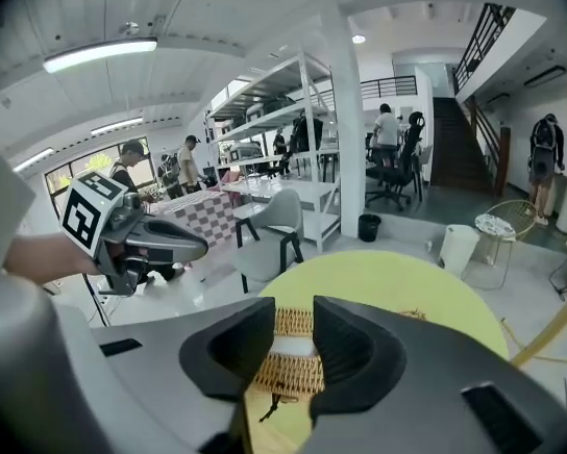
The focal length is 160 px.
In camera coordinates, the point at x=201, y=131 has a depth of 454 cm.
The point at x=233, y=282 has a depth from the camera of 148 cm.
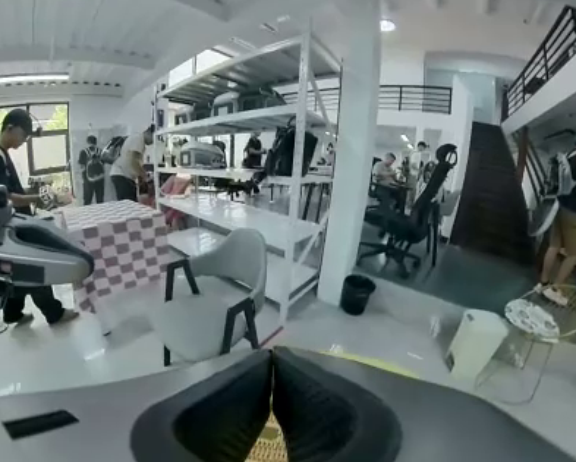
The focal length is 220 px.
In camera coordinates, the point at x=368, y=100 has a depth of 137 cm.
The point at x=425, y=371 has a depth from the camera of 119 cm.
